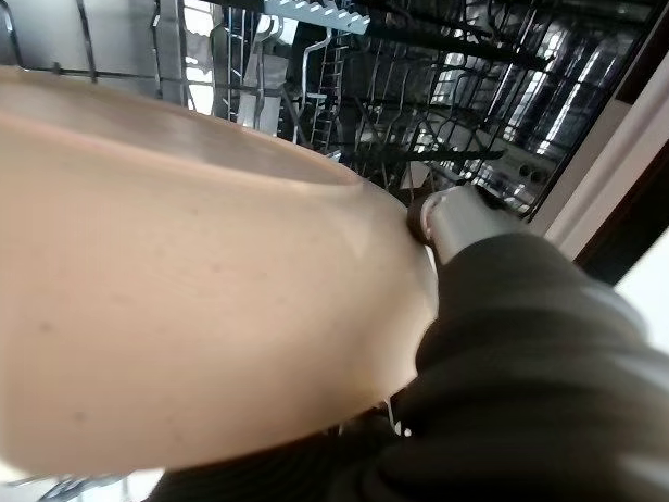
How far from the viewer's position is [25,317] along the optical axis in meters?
0.055

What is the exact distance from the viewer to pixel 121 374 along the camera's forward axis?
5.7 centimetres

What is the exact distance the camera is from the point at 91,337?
0.184 feet

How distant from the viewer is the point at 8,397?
0.175 feet

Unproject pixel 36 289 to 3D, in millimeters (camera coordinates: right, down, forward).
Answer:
(-49, 6, 55)

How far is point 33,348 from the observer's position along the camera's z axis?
0.178 ft

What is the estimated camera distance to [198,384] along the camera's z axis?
2.39 inches

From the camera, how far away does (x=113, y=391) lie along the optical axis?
56mm

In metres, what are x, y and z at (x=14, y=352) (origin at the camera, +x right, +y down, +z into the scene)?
(-0.052, 0.017, 0.054)

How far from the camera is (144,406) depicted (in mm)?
58

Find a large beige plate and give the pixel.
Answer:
(185, 300)
